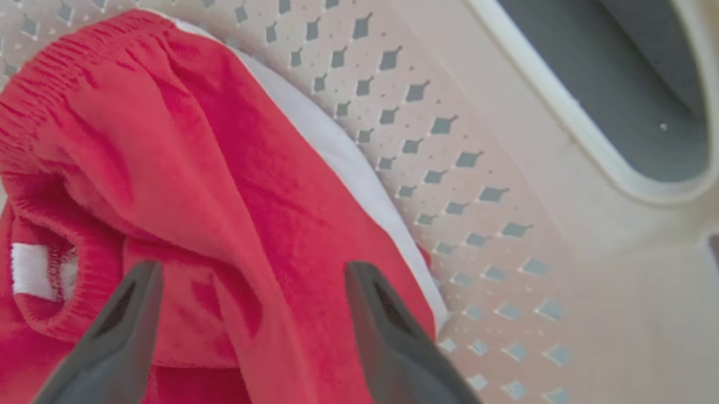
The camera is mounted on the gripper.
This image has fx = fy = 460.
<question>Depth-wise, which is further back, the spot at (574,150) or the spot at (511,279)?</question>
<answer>The spot at (511,279)</answer>
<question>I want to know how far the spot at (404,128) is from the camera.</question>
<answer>14.9 centimeters</answer>
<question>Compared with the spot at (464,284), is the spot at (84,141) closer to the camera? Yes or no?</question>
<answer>Yes</answer>
